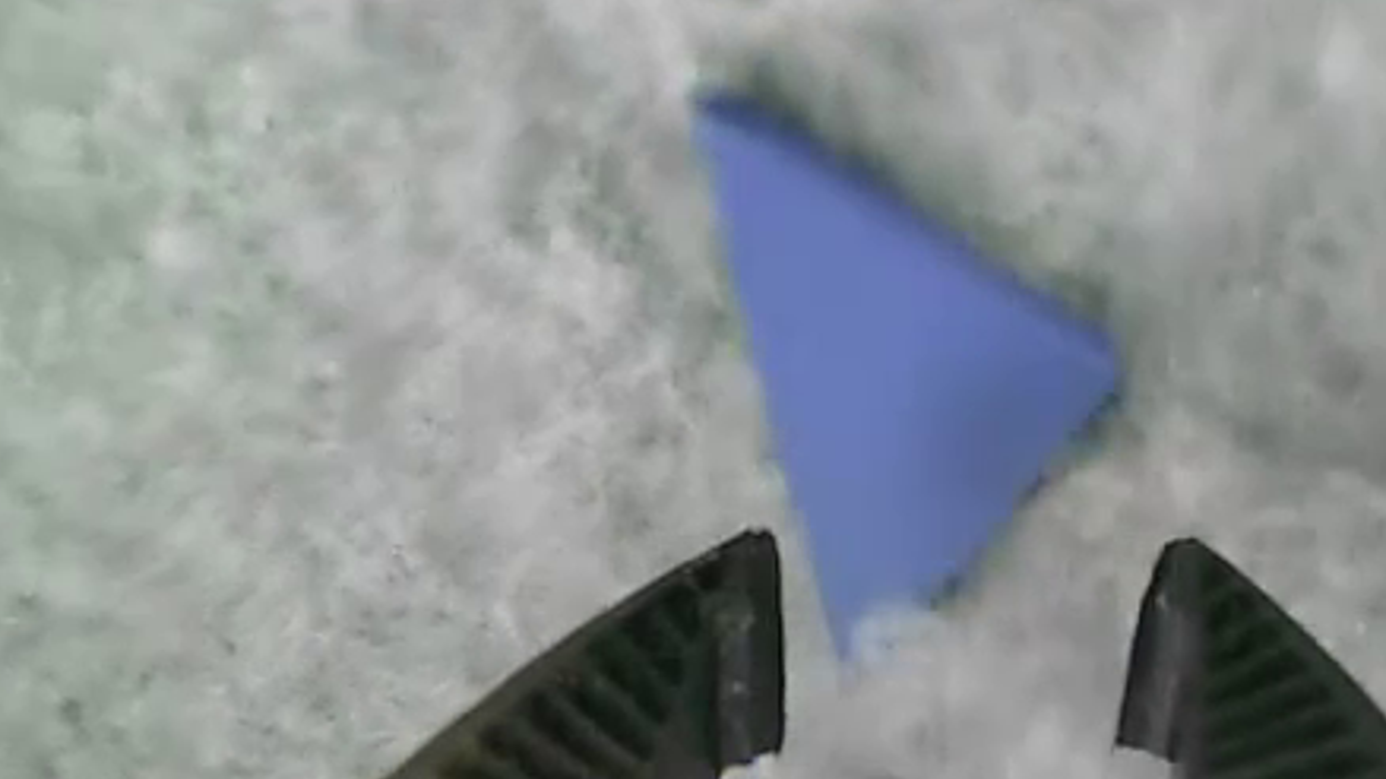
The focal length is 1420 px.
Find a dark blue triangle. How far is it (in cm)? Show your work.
Pixel: (890, 378)
Opposite edges: (760, 379), (1048, 292)
Span in pixels = sqrt((1048 - 760)^2 + (379 - 292)^2) = 301 px
True span: about 3.0 cm
Distance = focal length * true span / span in pixels = 1420 * 3.0 / 301 = 14.2 cm
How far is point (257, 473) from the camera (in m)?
0.156
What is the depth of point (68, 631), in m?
0.168
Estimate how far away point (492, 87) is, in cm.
13.3
